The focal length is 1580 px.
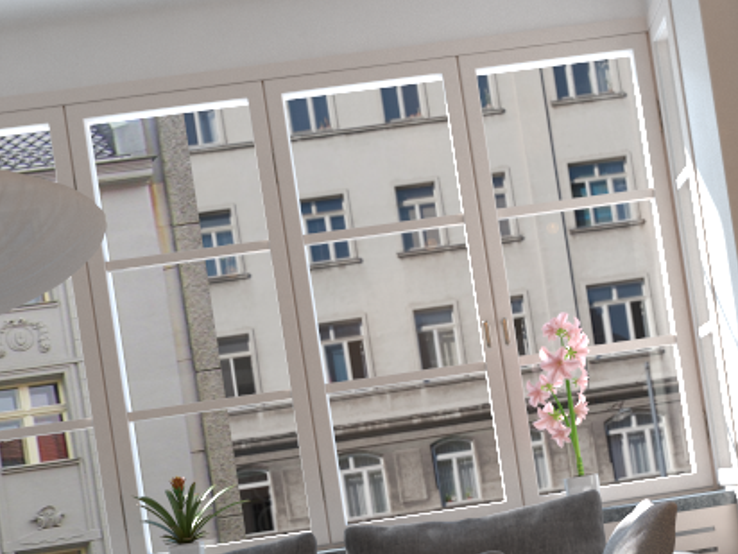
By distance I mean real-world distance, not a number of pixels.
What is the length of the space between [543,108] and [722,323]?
55542 millimetres

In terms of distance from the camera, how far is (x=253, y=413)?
61.6 meters

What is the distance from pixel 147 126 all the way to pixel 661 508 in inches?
2336

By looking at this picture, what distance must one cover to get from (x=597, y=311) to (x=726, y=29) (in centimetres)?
5428

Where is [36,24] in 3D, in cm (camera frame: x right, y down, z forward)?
(-114, -86, 586)

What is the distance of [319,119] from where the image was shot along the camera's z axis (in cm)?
6222

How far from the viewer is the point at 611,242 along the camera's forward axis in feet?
192

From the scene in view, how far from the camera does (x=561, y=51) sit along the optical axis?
226 inches

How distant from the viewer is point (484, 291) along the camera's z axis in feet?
18.5

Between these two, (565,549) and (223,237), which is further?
(223,237)

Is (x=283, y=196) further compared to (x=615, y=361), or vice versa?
(x=615, y=361)

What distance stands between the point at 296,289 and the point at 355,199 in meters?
56.0

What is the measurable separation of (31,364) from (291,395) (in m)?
58.2

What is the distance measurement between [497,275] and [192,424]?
56.1 meters

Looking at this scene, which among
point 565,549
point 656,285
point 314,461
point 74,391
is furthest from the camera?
point 74,391

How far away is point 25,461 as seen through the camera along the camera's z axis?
6197 centimetres

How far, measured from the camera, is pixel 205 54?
19.1 feet

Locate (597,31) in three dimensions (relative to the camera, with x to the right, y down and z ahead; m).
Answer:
(0.82, -0.88, 5.74)

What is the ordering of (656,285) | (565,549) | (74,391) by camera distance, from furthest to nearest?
(74,391), (656,285), (565,549)

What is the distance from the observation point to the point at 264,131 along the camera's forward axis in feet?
18.9

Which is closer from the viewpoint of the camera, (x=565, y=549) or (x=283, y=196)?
(x=565, y=549)

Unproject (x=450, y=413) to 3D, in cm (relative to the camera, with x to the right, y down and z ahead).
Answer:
(304, 510, 5967)

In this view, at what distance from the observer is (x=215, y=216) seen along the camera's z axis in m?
62.8
